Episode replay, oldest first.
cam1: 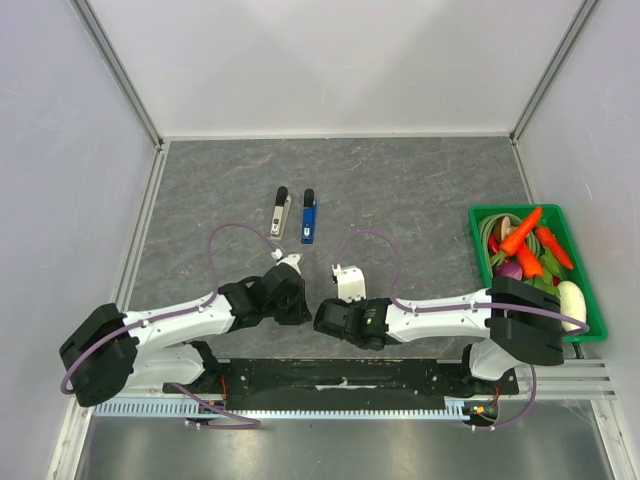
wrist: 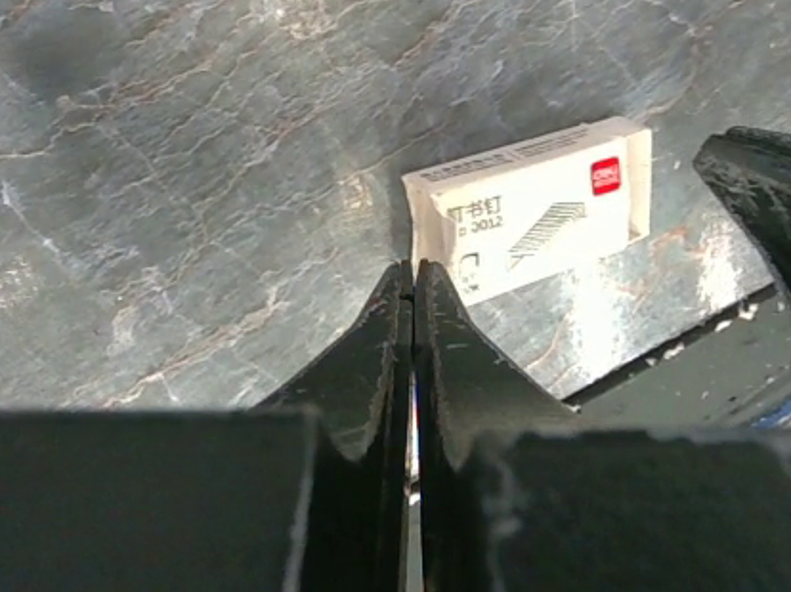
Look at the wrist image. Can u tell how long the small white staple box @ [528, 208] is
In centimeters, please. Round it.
It measures roughly 6 cm.
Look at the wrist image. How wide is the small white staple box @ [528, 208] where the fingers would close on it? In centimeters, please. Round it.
Approximately 3 cm.
